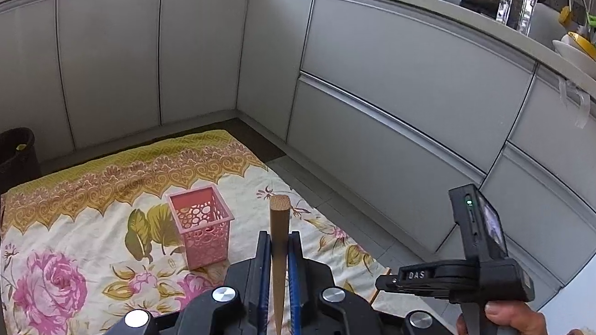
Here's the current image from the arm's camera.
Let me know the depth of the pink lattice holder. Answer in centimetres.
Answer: Around 42.6 cm.
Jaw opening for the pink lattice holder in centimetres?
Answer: Close to 7.5 cm.
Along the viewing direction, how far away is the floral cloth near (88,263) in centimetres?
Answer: Depth: 35.4 cm.
